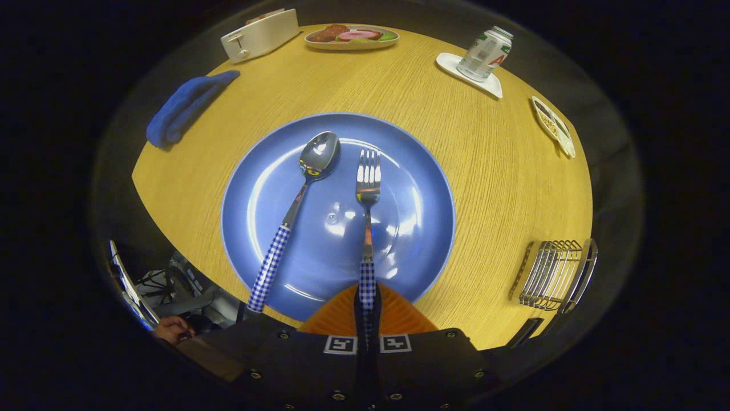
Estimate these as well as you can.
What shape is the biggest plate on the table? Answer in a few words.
Round.
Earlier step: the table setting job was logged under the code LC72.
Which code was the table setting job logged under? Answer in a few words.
LC72
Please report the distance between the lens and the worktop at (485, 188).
18.3 cm
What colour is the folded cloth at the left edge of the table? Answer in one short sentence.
The cloth is blue.
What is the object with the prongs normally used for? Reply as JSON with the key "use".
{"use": "picking up and eating food"}
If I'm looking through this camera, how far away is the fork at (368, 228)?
15.5 cm
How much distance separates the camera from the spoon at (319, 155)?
15.4 cm
